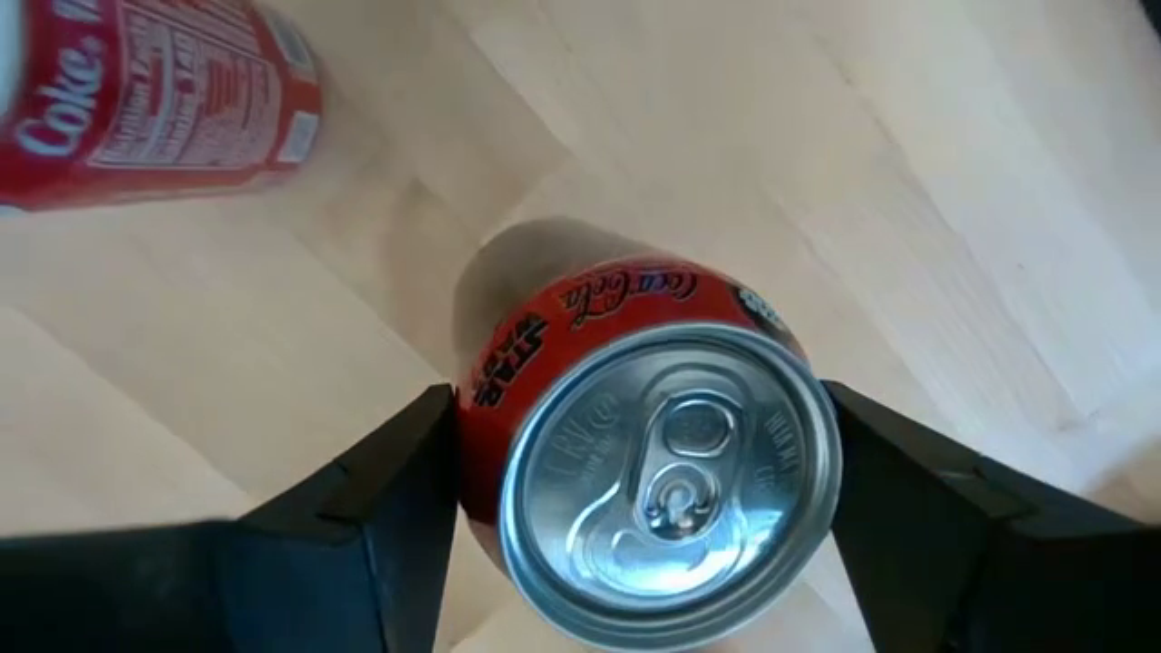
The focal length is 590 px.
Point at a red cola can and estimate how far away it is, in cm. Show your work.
Pixel: (650, 428)
Edges: (528, 298), (766, 604)
Apparent size = √((766 - 528)² + (604 - 298)²) = 388 px
Actual size ≈ 6.2 cm
Distance from the camera = focal length · actual size / apparent size = 590 · 6.2 / 388 = 9.4 cm
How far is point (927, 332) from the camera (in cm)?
24.6
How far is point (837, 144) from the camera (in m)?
0.22
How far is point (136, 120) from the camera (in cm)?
11.1
